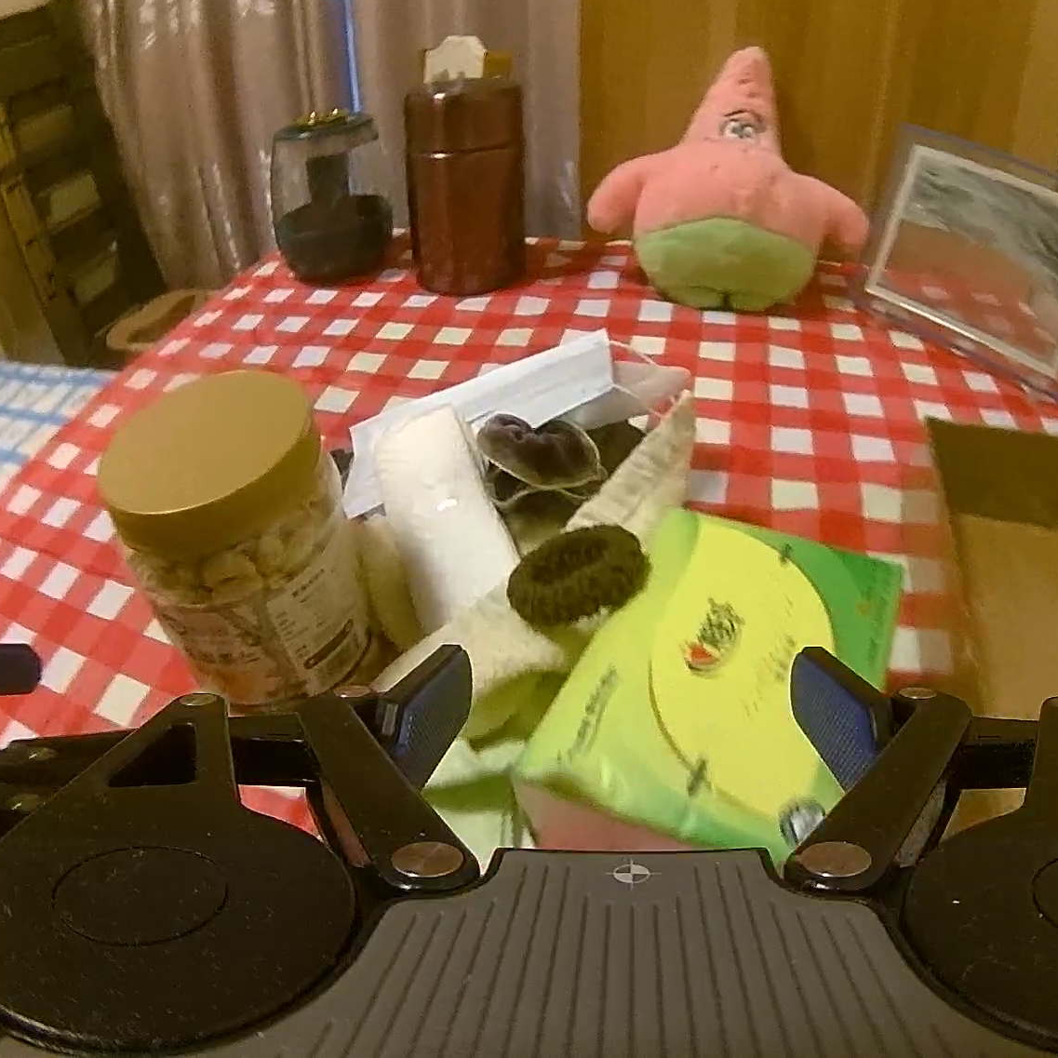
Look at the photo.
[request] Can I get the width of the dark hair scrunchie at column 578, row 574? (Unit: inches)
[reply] 2.1 in
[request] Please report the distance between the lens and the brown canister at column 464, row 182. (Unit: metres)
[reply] 0.563 m
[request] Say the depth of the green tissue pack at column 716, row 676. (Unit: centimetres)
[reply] 20.9 cm
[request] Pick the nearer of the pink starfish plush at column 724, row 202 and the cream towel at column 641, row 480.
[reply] the cream towel
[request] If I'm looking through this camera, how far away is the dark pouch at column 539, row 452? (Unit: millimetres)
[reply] 290 mm
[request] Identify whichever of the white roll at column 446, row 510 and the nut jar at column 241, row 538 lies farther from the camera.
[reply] the white roll
